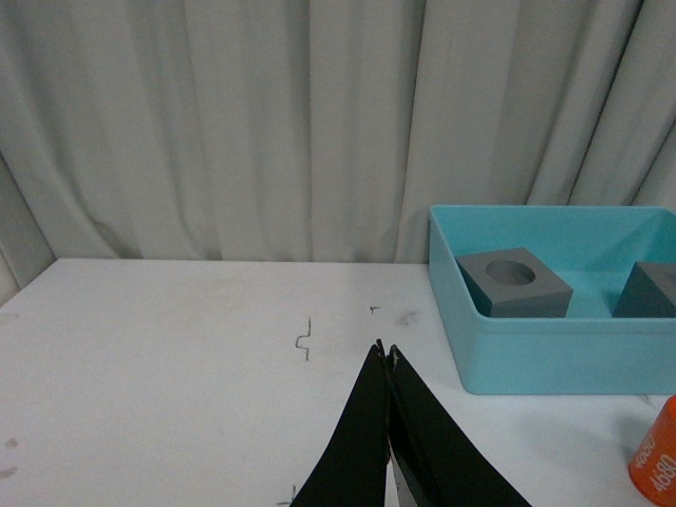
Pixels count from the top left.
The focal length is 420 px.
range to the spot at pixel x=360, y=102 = 484 millimeters
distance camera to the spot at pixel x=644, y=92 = 468 millimeters
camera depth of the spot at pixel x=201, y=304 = 545 millimeters
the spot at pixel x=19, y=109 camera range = 493 millimeters
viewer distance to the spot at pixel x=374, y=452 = 66 millimeters
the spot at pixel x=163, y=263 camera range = 627 millimeters
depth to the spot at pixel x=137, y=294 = 565 millimeters
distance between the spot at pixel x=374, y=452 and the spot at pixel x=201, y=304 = 513 millimeters
